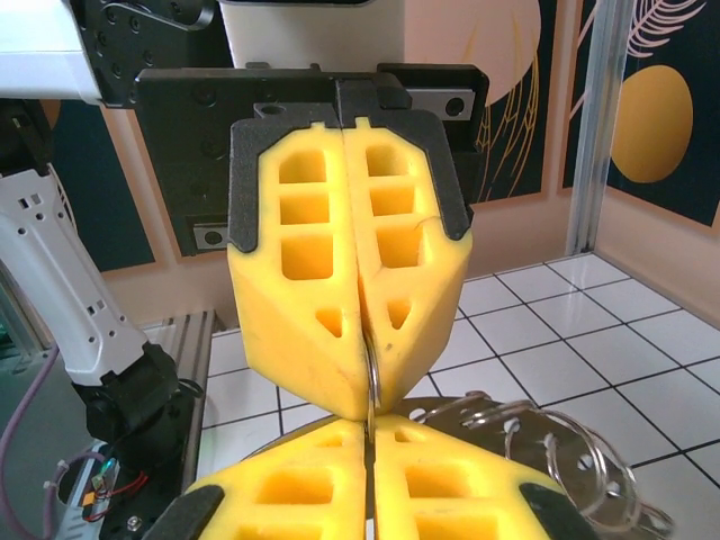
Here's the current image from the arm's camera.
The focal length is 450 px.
Who's closer to the camera, the spot at pixel [389, 438] or the spot at pixel [84, 277]? Answer in a sentence.
Between the spot at pixel [84, 277] and the spot at pixel [389, 438], the nearer to the camera turns out to be the spot at pixel [389, 438].

How far back from the lens is the spot at pixel [154, 197]? Answer in a sentence.
The range from the camera to the spot at pixel [154, 197] is 690 mm.

Say whether the spot at pixel [273, 376] sits closer to the lens than the spot at pixel [665, 419] does. Answer yes or no.
yes

Depth order question: does the spot at pixel [687, 59] come after the spot at pixel [383, 212] going away from the camera? Answer yes or no.
yes

Now find how far the spot at pixel [665, 419] is from the spot at pixel [687, 59]. Answer in a sentence.
The spot at pixel [665, 419] lies at a distance from the spot at pixel [687, 59] of about 494 mm.

How far from the spot at pixel [154, 197] is the spot at pixel [273, 376]? Answer in a sentence.
The spot at pixel [273, 376] and the spot at pixel [154, 197] are 680 mm apart.

